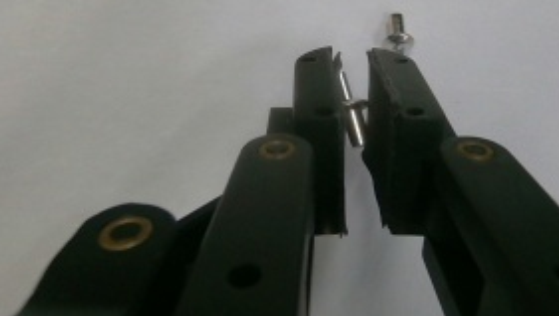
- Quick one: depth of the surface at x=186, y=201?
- 11.7 centimeters
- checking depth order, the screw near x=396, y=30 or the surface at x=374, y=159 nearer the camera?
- the surface at x=374, y=159
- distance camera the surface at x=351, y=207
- 11.9 centimeters
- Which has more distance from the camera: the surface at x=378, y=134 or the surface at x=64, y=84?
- the surface at x=64, y=84
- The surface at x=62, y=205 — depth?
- 11.5 centimeters
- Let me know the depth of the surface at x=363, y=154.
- 11.0 centimeters
